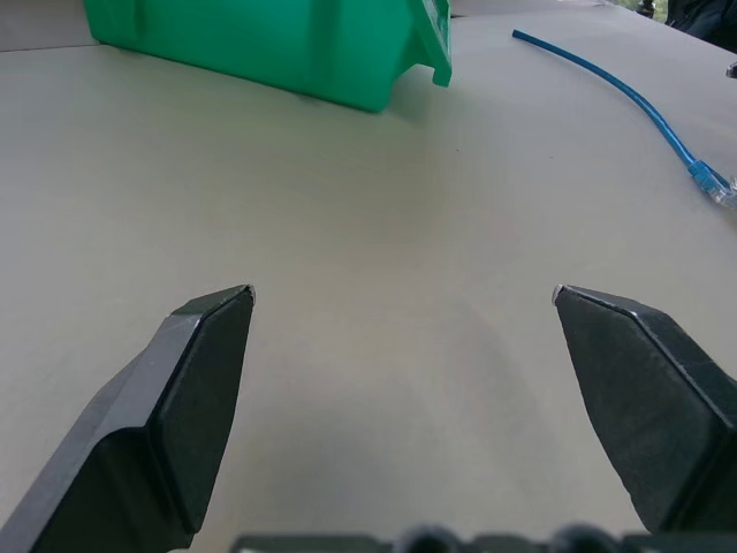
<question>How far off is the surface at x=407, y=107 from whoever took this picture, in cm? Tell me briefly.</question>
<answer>The surface at x=407, y=107 has a depth from the camera of 23 centimetres.</answer>
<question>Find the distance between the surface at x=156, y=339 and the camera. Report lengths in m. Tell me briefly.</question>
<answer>The surface at x=156, y=339 is at a depth of 0.07 metres.</answer>
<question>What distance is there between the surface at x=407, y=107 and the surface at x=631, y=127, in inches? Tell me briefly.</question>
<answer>The straight-line distance between the surface at x=407, y=107 and the surface at x=631, y=127 is 6 inches.</answer>
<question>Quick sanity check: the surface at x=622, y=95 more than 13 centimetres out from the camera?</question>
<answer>yes</answer>
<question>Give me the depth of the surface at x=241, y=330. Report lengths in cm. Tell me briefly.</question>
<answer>In this image, the depth of the surface at x=241, y=330 is roughly 10 centimetres.</answer>
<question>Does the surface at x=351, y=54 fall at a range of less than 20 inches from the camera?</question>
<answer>yes</answer>
